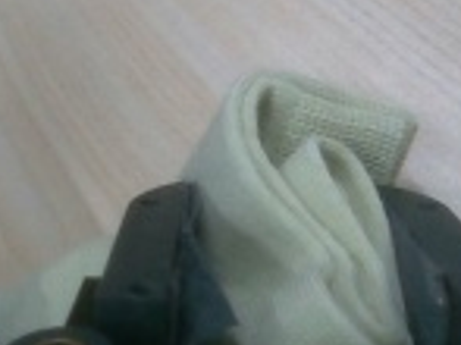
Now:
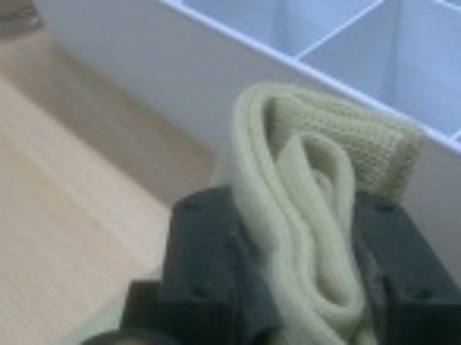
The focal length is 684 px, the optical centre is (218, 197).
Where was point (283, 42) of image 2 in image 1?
out of view
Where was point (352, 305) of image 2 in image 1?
on the gripper
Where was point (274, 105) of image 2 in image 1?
moved
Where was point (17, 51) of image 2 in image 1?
out of view
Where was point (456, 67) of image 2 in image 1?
out of view
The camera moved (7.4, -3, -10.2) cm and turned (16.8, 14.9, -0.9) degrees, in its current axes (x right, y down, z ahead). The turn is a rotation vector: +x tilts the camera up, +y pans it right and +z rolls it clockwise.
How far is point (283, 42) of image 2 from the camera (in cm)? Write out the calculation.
Match in image 1: out of view, so can't triangulate
Depth ≈ 31.1 cm
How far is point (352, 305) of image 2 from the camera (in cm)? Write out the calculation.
Match in image 1: it moves with the camera, so can't triangulate
Depth ≈ 8.2 cm
